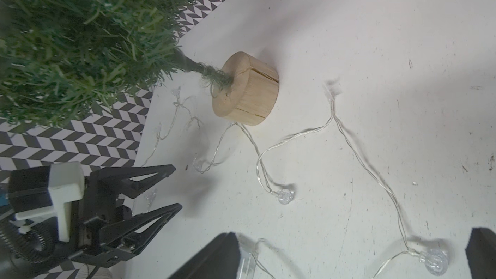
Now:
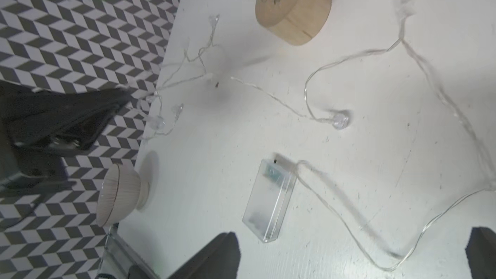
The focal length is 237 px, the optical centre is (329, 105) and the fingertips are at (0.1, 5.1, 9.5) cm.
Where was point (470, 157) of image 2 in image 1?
[392, 221]
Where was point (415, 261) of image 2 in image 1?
out of view
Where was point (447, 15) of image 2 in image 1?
[365, 93]
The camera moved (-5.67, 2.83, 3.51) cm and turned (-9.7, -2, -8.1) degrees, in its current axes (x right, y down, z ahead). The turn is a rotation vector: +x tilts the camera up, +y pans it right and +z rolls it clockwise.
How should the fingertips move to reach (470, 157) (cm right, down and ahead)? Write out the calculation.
Match in image 1: (392, 221)
Lens distortion: small
With the camera's turn undone = (392, 221) rotated by (9.7, 2, 8.1) degrees = (383, 183)
Parallax in x = 383 - 470 = -87 px
Pixels from centre = 383 - 329 = 54 px
Depth = (focal length * move right - pixels from centre * move ahead) / parallax = (237 * (-5.67) - 54 * 3.51) / (-87) = (-1343.79 - 189.54) / (-87) = -1533.33 / (-87) = 17.6 cm
Right of the camera ≈ 10.5 cm
Down from the camera ≈ 3.6 cm
Offset = (right, down, depth) - fingertips = (10.5, 3.6, 17.6) - (0.1, 5.1, 9.5) = (10.4, -1.5, 8.1) cm
Is that point where the fingertips would close? no
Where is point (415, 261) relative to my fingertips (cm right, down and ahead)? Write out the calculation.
Match in image 1: out of view, so can't triangulate
Depth ≈ 18.6 cm
Right of the camera ≈ 6.7 cm
Down from the camera ≈ 11.4 cm
Offset = (right, down, depth) - fingertips = (6.7, 11.4, 18.6) - (0.1, 5.1, 9.5) = (6.6, 6.3, 9.1) cm
Is that point where the fingertips would close? no
